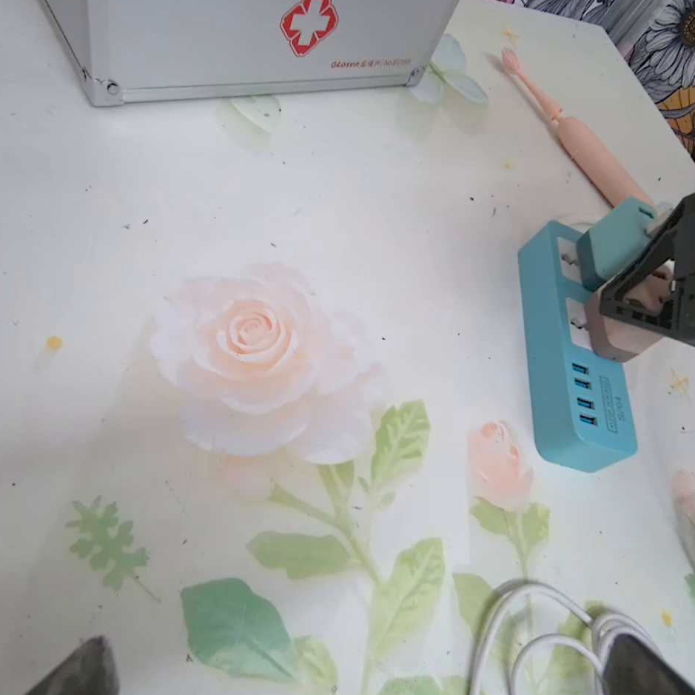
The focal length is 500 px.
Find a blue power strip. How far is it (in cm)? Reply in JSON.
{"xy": [582, 414], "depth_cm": 28.7}
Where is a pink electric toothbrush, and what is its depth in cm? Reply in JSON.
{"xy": [582, 143], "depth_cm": 45.4}
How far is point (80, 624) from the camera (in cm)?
18.2
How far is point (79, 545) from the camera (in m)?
0.19
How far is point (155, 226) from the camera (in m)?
0.26
